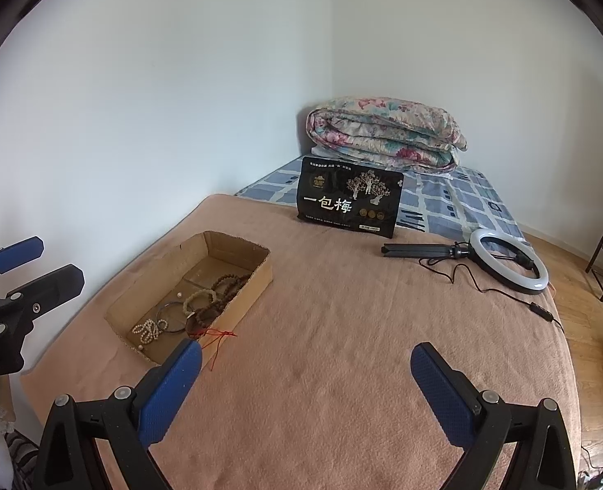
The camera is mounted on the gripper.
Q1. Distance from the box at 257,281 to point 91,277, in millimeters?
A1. 393mm

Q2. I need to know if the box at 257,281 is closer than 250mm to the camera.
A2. No

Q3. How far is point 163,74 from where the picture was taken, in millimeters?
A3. 441mm

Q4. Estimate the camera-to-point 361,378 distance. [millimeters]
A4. 286mm

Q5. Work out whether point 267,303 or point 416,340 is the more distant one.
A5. Point 267,303

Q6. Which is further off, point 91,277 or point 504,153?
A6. Point 504,153

